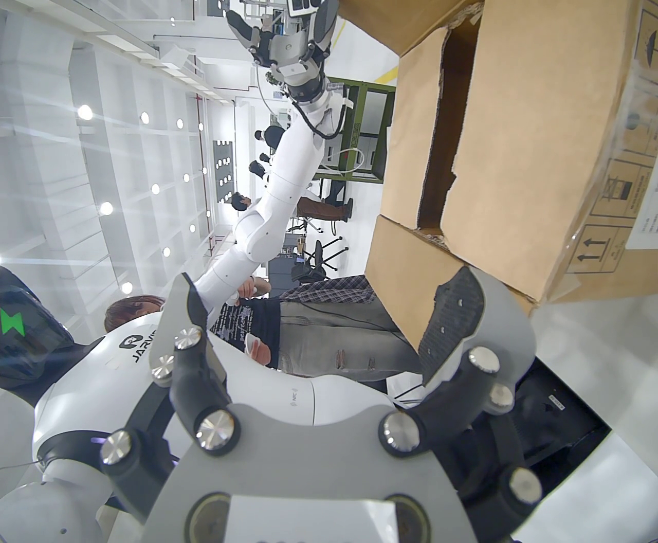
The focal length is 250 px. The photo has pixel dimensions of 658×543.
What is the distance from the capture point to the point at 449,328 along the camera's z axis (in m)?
0.088

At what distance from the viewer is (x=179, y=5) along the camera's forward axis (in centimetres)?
436.1

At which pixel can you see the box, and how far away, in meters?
(513, 154), 0.171 meters

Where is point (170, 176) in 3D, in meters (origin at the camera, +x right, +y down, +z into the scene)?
(-3.370, -1.964, 5.359)

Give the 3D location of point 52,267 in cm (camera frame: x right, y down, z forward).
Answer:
(-413.8, 4.5, 350.7)

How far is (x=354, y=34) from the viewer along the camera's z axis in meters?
2.716

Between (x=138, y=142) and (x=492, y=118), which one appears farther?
(x=138, y=142)

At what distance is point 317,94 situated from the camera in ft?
1.318

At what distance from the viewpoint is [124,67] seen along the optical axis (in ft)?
13.593

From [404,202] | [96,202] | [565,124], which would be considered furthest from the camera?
[96,202]

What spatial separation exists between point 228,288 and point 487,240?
0.591m

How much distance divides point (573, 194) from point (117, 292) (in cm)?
591.0

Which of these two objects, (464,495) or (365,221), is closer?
(464,495)

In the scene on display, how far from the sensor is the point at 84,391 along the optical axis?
32.4 cm

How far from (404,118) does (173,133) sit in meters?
6.635

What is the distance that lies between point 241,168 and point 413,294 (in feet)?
21.343

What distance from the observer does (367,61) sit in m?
2.408

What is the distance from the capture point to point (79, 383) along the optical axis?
33.4 cm
